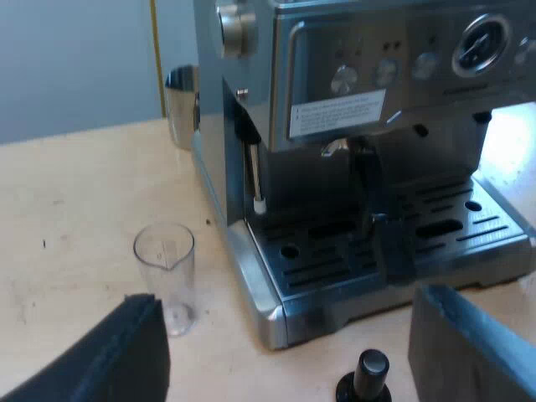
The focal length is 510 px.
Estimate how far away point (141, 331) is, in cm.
10.1
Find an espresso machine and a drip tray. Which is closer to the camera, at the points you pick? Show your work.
Espresso machine: pixel (347, 109), depth ≈ 34.6 cm
Drip tray: pixel (453, 218), depth ≈ 55.4 cm
Compare the depths: 34.6 < 55.4
Closer: espresso machine
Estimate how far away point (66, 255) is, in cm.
56.6
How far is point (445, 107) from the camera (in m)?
0.380
